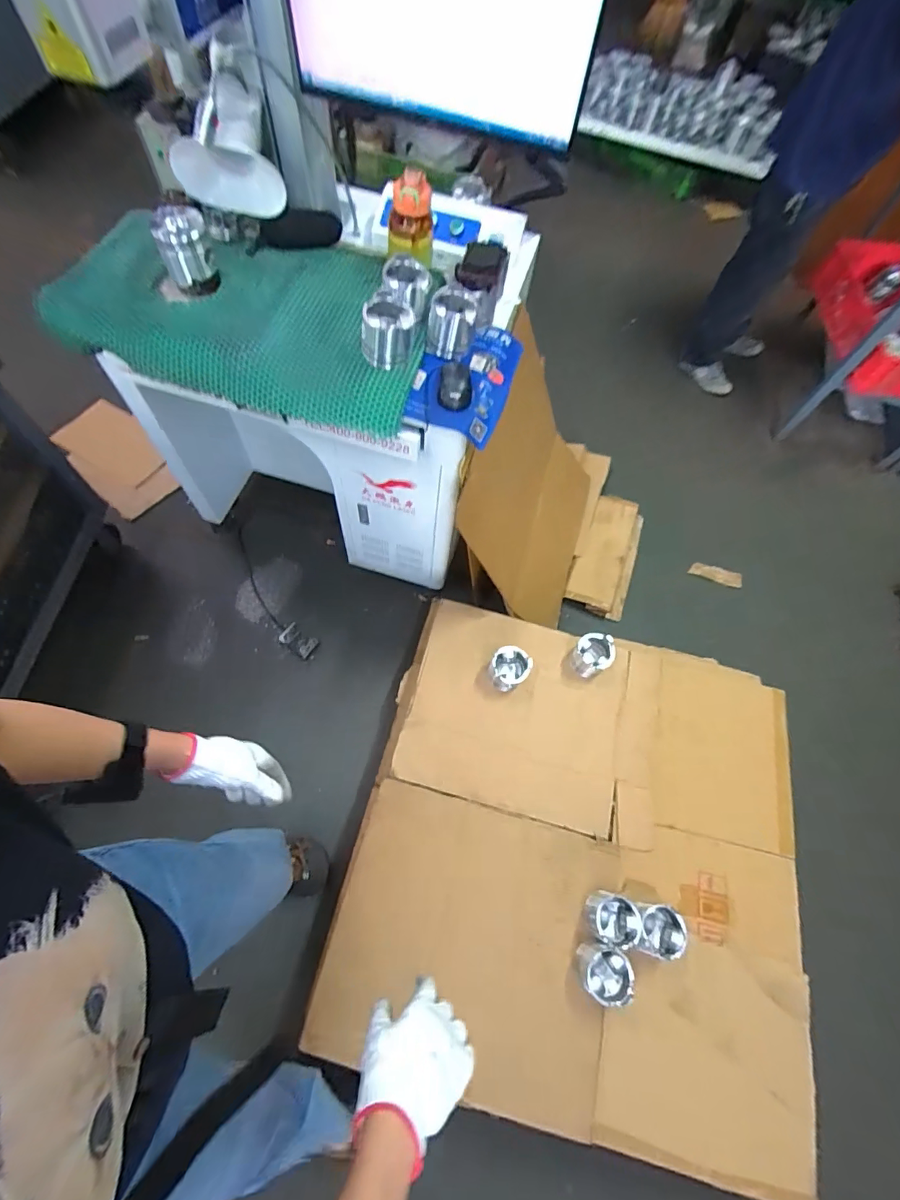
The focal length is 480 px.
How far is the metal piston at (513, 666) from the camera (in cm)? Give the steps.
Opposite edges: (509, 645), (509, 692)
True size: about 11.9 cm
Size in the image = 692 - 645 = 47 px
Distance = focal length * true size / size in the image = 480 * 11.9 / 47 = 121.5 cm
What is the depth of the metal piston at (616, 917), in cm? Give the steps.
Opposite edges: (612, 893), (612, 948)
True size: about 11.5 cm
Size in the image = 948 - 893 = 55 px
Distance = focal length * true size / size in the image = 480 * 11.5 / 55 = 100.4 cm
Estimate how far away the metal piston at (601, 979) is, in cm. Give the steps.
Opposite edges: (605, 945), (605, 1008)
True size: about 12.7 cm
Size in the image = 1008 - 945 = 63 px
Distance = focal length * true size / size in the image = 480 * 12.7 / 63 = 96.8 cm
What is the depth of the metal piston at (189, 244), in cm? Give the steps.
Opposite edges: (170, 203), (202, 296)
True size: about 18.4 cm
Size in the image = sqrt((202 - 170)^2 + (296 - 203)^2) = 98 px
Distance = focal length * true size / size in the image = 480 * 18.4 / 98 = 90.1 cm
